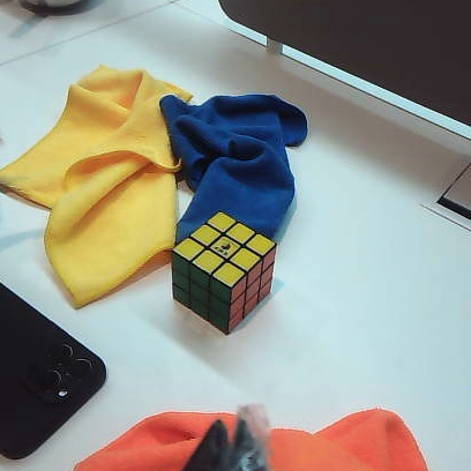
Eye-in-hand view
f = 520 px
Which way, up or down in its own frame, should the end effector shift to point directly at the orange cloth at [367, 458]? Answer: The gripper should go down.
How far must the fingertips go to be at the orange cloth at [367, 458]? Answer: Around 25.5 cm to the orange cloth at [367, 458].
